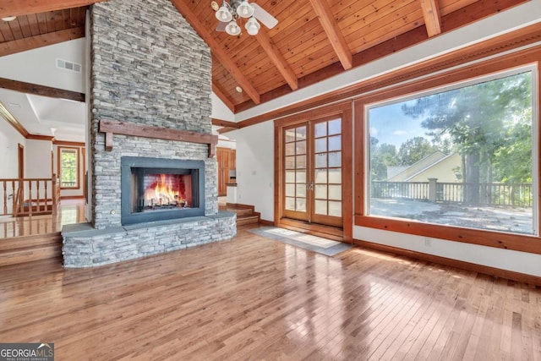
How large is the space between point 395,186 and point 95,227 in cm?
495

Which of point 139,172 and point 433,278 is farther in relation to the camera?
point 139,172

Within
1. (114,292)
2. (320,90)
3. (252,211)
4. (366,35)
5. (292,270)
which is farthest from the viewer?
(252,211)

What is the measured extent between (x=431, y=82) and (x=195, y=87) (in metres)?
4.23

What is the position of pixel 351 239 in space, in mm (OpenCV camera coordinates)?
(1527, 1119, 4477)

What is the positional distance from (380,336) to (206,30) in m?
5.81

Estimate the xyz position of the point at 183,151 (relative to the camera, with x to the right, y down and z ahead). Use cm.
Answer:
(-172, -56, 465)

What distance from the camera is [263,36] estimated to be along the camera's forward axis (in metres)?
4.50

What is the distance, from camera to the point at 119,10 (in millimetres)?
4027

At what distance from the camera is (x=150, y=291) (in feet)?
8.63

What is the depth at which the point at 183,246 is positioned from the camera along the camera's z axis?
4180 millimetres

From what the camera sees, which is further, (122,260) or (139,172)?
(139,172)

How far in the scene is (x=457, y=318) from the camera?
2.14 meters

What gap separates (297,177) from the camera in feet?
18.6

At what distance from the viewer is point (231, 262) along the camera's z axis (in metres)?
3.51

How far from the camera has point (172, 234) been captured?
4082mm

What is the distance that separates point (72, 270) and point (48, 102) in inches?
170

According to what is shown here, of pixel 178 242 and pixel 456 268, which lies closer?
pixel 456 268

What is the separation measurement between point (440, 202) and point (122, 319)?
14.1 ft

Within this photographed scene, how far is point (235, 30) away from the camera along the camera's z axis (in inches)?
118

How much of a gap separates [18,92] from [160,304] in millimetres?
4803

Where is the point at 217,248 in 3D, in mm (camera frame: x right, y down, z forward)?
(-927, 1201, 4152)

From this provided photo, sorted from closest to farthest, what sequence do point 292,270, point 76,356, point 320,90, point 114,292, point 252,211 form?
point 76,356 → point 114,292 → point 292,270 → point 320,90 → point 252,211
